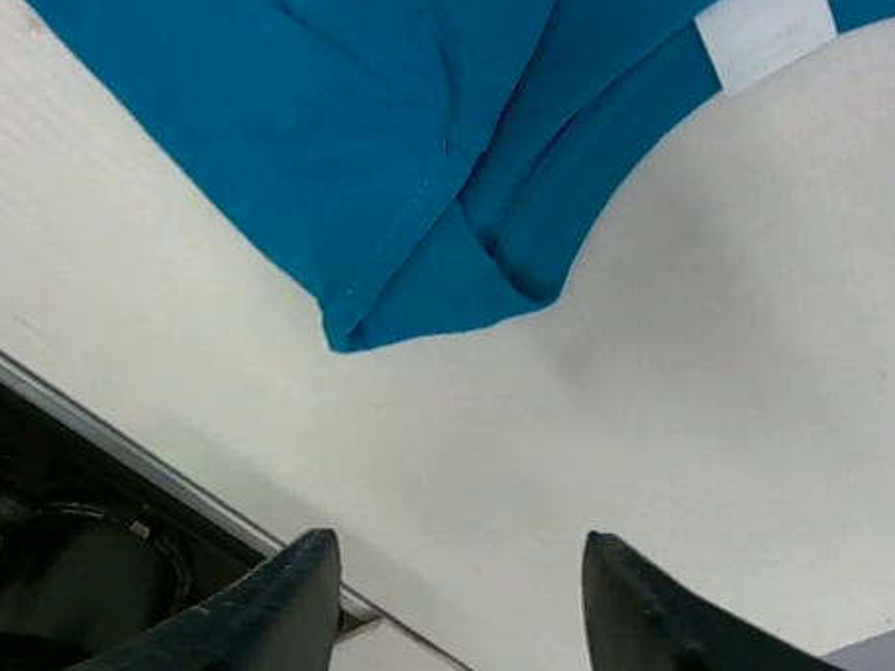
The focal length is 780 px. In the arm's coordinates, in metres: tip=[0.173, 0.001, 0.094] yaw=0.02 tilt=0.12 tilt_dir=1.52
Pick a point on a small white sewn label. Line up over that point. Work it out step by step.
Small white sewn label: pixel (764, 22)
Spot straight below the gripper: (458, 302)
Error right in the image ≈ 0.068 m
Error up in the image ≈ 0.069 m
Image right, in the arm's axes = (cos(yaw), sin(yaw)) = (cos(0.02), sin(0.02)) = (1.000, 0.020)
Image up, in the arm's axes = (-sin(yaw), cos(yaw)) = (-0.020, 1.000)
Move = error right * image right + error up * image up = 0.068 * (1.000, 0.020) + 0.069 * (-0.020, 1.000) = (0.067, 0.070) m
Goal = tip + move = (0.173, 0.001) + (0.067, 0.070) = (0.240, 0.071) m
Distance to move = sqrt(0.067^2 + 0.070^2) = 0.097 m
Lined up before the move (within 0.02 m)? 0.097 >= 0.02, so no
